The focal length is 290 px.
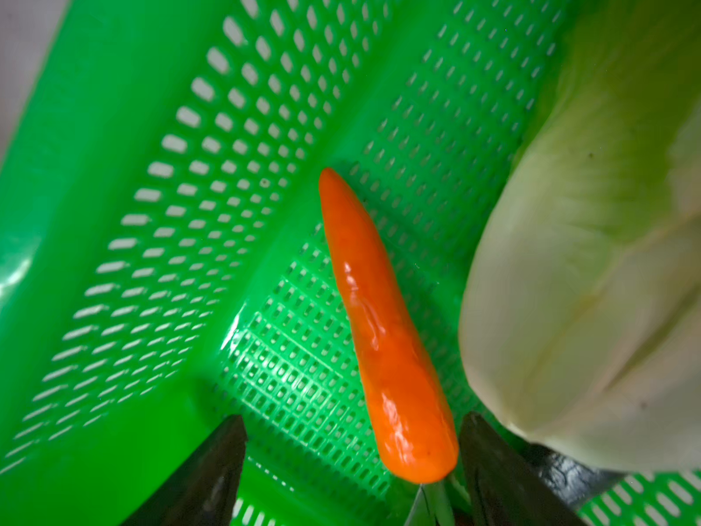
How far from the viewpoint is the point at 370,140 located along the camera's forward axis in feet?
0.476

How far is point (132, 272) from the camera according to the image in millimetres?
90

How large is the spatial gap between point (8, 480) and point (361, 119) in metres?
0.182

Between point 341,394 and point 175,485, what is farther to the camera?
point 341,394

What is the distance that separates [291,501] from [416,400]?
0.358 feet

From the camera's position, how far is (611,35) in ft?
0.284

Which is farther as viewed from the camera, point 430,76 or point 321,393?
point 321,393

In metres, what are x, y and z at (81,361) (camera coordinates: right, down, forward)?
(-0.085, 0.029, 0.094)

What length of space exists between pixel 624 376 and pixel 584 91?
0.079m

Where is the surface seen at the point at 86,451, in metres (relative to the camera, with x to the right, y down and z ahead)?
(-0.110, 0.074, 0.123)

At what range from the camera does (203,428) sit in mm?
173

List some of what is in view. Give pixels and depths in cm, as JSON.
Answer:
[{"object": "carrot", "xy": [381, 341], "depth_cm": 13.0}, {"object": "napa cabbage", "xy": [631, 273], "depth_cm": 6.9}]

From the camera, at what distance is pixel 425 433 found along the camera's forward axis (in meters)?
0.128

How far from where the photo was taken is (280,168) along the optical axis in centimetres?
12.5

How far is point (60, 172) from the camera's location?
64 millimetres

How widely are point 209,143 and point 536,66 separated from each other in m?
0.147

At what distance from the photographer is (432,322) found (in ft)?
0.522

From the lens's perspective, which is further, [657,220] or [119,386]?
[119,386]
